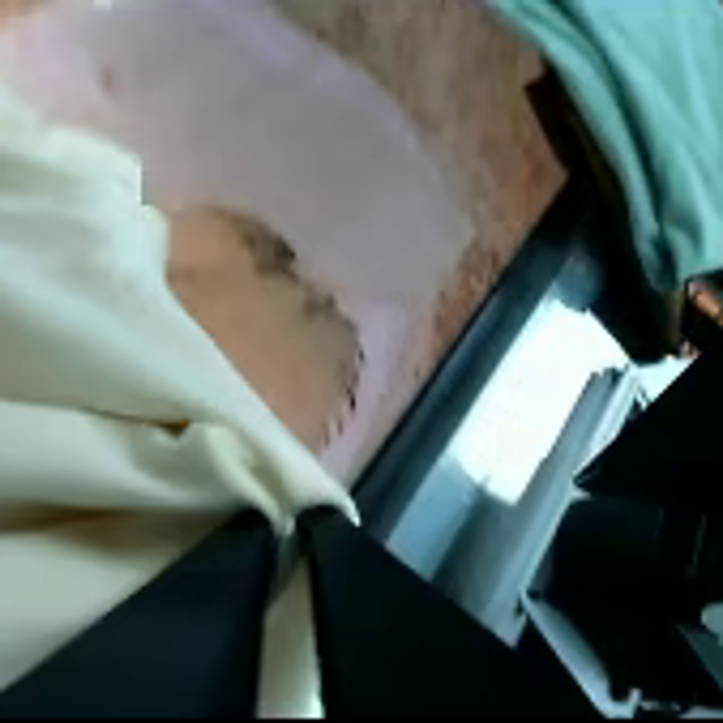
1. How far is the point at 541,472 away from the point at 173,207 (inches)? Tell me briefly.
That's roughly 12.9 inches.
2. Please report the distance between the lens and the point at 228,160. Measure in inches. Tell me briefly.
Approximately 22.8 inches.
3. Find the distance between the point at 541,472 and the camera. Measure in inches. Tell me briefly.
Somewhere near 28.4 inches.
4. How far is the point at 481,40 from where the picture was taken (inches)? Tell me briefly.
Depth: 31.2 inches.
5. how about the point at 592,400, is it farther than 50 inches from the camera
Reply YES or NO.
NO
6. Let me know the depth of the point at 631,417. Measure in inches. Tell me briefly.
About 31.4 inches.
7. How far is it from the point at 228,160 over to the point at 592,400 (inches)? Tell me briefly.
~14.0 inches
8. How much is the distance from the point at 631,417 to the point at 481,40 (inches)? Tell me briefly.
About 12.1 inches, straight-line.
